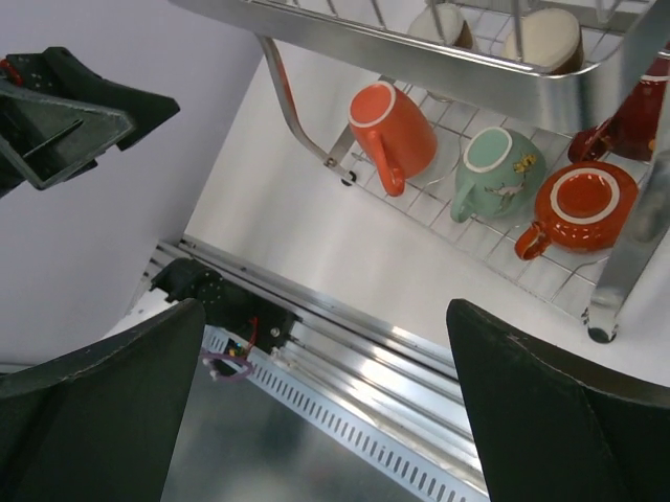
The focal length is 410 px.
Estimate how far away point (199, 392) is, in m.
0.665
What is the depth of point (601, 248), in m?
0.345
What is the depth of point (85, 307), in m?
0.762
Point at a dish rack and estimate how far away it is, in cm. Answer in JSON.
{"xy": [542, 105], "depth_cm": 12.9}
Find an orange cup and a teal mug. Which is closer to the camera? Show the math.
Orange cup: at (389, 126), depth: about 43.0 cm
Teal mug: at (500, 172), depth: about 39.0 cm
Comparison: 39.0 < 43.0
Answer: teal mug
